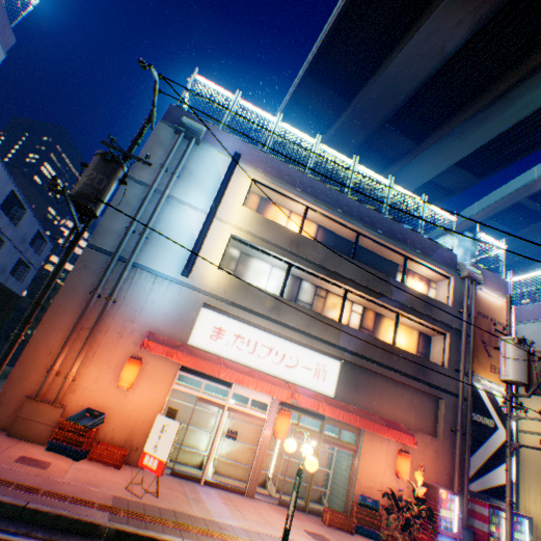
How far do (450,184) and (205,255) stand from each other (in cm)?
2694

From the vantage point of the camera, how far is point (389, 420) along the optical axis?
13.2m

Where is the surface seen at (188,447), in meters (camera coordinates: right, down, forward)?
(-3.00, 6.39, 12.08)

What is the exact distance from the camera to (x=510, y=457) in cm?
1205

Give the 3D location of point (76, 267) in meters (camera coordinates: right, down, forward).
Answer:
(-6.40, -0.11, 10.71)

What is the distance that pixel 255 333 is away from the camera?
41.5 feet

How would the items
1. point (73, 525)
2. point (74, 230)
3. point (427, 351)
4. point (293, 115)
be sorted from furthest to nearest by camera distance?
1. point (293, 115)
2. point (427, 351)
3. point (74, 230)
4. point (73, 525)

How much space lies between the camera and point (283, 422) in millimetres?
11138

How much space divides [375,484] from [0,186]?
27.3 metres

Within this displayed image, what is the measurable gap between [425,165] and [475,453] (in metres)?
21.4

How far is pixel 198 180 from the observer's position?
43.5ft

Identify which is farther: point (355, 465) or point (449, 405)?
point (449, 405)

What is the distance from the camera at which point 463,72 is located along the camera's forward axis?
21934 mm

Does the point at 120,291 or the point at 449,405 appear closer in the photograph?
the point at 120,291

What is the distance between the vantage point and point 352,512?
11.4 meters

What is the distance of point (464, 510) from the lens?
43.5ft

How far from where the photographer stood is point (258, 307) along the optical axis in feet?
41.7

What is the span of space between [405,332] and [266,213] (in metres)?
8.81

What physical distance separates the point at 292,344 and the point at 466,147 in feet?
71.6

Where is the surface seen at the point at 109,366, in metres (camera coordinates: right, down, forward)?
(-5.07, 2.99, 10.31)

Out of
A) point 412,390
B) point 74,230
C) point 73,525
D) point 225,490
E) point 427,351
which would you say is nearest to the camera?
point 73,525

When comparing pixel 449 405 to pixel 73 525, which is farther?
pixel 449 405

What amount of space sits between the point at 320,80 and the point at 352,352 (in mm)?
21301
